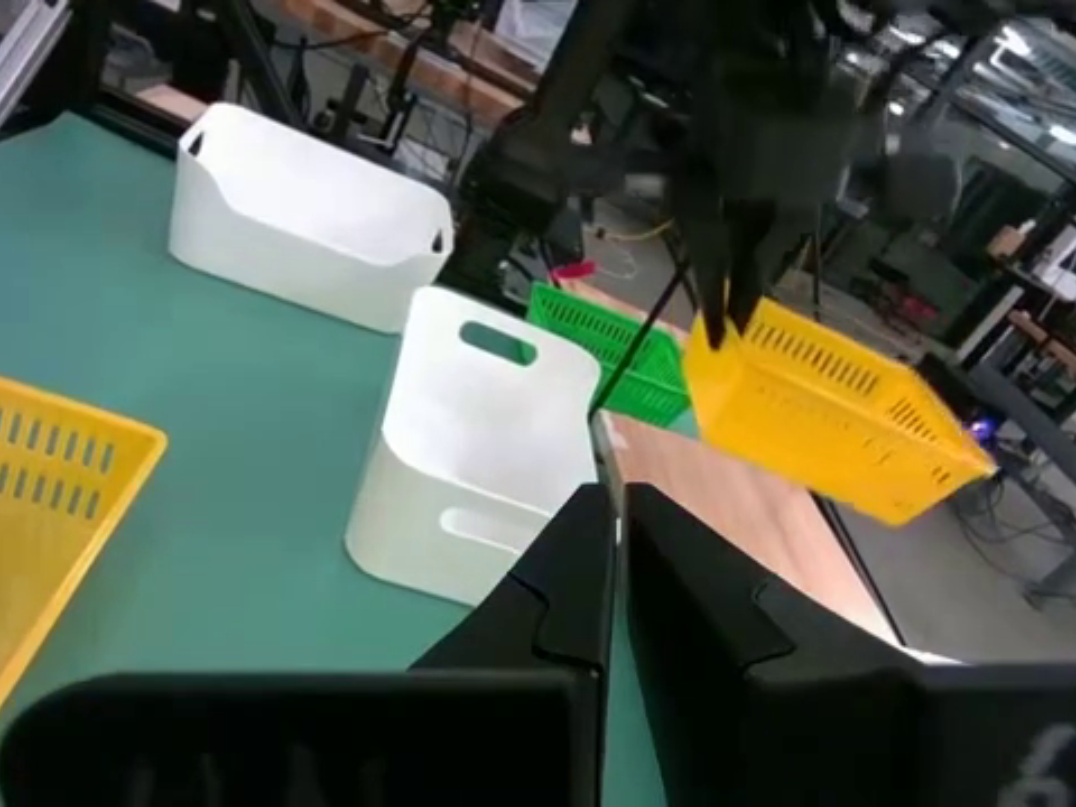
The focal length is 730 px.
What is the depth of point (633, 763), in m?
0.349
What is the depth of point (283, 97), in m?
0.591
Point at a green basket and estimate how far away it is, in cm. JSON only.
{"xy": [648, 395], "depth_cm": 58.0}
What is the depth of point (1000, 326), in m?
3.604
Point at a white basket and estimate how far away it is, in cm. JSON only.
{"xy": [326, 247], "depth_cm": 50.4}
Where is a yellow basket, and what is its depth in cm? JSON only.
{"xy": [814, 406], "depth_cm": 36.1}
